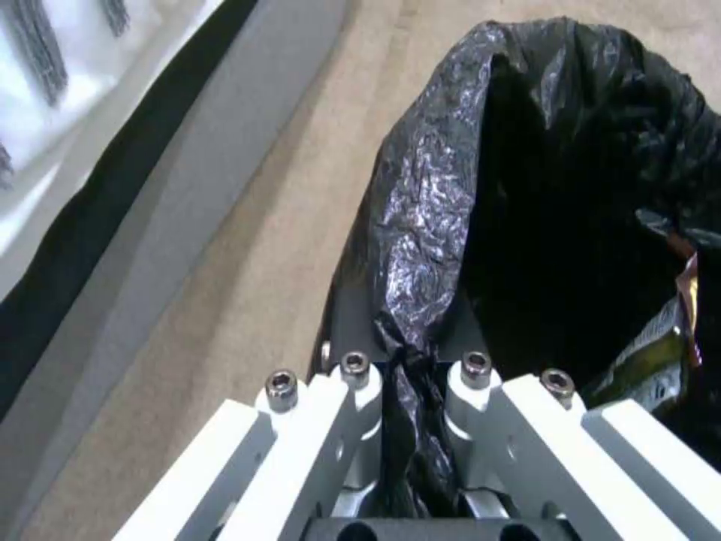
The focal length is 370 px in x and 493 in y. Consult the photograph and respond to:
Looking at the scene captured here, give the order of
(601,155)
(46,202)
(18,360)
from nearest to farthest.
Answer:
(601,155) → (46,202) → (18,360)

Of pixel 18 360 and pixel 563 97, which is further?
pixel 18 360

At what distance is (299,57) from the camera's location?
0.70m

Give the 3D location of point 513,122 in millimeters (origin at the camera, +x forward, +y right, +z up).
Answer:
(145, 60, 45)

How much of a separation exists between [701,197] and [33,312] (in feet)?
1.52

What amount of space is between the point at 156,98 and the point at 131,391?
0.996ft

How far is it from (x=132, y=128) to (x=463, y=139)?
1.267ft

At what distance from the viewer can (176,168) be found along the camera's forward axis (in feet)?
1.63

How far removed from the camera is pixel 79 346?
0.44 metres

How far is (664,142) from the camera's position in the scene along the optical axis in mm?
163

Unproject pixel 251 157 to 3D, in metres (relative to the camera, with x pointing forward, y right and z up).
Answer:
(0.647, -0.195, 0.155)

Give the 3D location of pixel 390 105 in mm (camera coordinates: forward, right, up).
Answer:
(731, 55, 252)

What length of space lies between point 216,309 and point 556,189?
502 millimetres

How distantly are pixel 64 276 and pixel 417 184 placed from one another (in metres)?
0.37

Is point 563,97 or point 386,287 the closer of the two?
point 386,287

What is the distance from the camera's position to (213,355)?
1.724 ft

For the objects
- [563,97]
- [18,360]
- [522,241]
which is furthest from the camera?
[18,360]

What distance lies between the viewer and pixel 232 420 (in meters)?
0.08

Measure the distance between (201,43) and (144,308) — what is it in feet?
0.92

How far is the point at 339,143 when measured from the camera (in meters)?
0.69

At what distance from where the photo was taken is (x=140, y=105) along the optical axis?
1.237ft

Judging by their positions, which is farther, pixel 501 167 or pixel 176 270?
pixel 176 270

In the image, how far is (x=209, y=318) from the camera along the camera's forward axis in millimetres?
551
